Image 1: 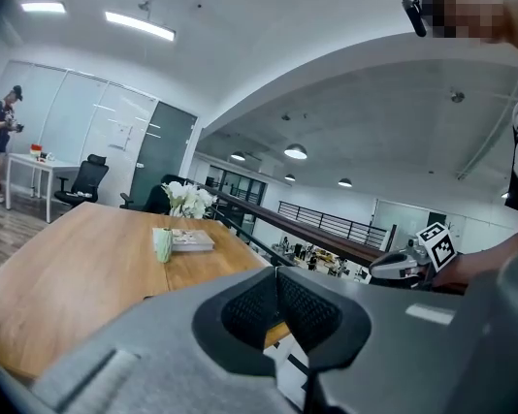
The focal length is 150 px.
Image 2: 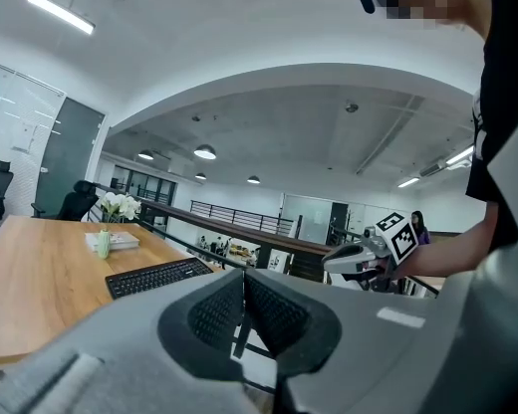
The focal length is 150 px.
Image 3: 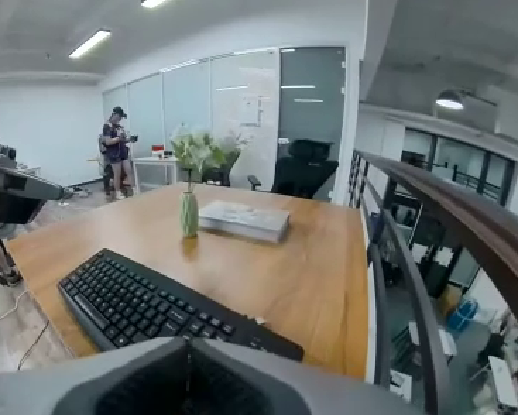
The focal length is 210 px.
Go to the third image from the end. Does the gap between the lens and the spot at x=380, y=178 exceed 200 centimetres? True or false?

true

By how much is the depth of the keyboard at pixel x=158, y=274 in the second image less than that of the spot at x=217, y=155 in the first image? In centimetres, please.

576 centimetres

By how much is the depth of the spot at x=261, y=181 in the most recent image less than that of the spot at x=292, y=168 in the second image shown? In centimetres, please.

315 centimetres

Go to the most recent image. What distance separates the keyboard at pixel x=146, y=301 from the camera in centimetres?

approximately 28 centimetres

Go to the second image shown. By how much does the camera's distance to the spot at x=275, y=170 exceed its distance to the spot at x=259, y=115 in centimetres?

approximately 347 centimetres

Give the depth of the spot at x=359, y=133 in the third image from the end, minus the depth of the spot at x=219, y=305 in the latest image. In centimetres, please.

299 centimetres

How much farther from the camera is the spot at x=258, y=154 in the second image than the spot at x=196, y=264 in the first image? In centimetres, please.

530 centimetres

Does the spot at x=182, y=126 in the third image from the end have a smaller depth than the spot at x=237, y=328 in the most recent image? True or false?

false

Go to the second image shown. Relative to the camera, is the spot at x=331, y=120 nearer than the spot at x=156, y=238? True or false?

false

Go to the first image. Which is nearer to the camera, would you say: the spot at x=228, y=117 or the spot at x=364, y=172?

the spot at x=228, y=117

